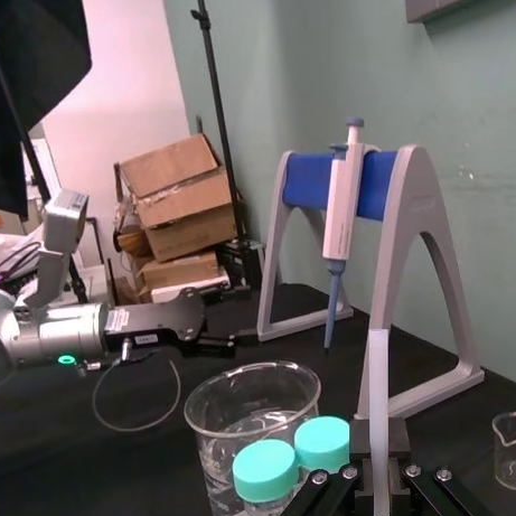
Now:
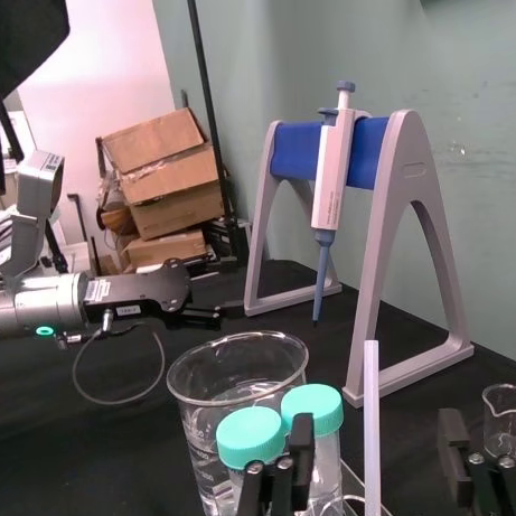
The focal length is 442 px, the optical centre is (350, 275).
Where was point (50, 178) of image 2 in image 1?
[76, 216]
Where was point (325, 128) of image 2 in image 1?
[335, 162]
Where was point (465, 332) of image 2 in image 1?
[474, 358]
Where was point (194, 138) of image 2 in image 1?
[208, 162]
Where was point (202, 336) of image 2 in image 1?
[216, 364]
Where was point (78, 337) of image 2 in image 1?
[98, 365]
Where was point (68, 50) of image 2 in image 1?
[89, 79]
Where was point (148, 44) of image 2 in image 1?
[164, 72]
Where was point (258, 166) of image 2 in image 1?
[270, 193]
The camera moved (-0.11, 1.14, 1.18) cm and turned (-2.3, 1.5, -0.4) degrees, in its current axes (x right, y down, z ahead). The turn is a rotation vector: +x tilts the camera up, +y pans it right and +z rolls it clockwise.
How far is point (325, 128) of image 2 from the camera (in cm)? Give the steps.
Match in image 1: (335, 162)
Lens distortion: small
Without the rotation = (335, 162) rotated by (2.3, -1.5, 0.4) degrees = (324, 143)
Disparity in y = 143 − 128 = 15 px
Pixels from centre = 143 − 275 = -132 px
Depth = (focal length × move down − pixels from centre × move ahead) ÷ disparity = (442 × 1.14 − (-132) × 1.18) ÷ 15 = (503.88 − (-155.76)) ÷ 15 = 659.64 ÷ 15 = 44.0 cm
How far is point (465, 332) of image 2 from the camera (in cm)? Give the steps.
Match in image 1: (474, 358)
Lens distortion: small
Without the rotation = (474, 358) rotated by (2.3, -1.5, 0.4) degrees = (460, 340)
Disparity in y = 340 − 332 = 8 px, too small to triangulate
Estimated depth ≈ 50.0 cm
